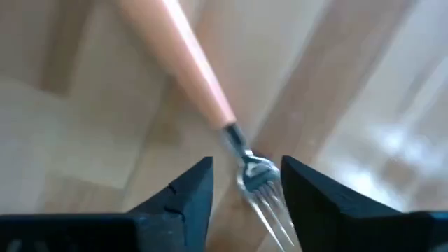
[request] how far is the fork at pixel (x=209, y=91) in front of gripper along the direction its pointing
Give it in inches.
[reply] 0.3in.
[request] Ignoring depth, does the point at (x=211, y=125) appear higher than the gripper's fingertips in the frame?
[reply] Yes.
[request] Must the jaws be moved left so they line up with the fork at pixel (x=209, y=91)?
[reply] Yes.
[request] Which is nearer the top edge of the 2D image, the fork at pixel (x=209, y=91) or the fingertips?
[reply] The fork at pixel (x=209, y=91).
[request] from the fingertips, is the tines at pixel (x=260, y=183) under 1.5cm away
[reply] No.
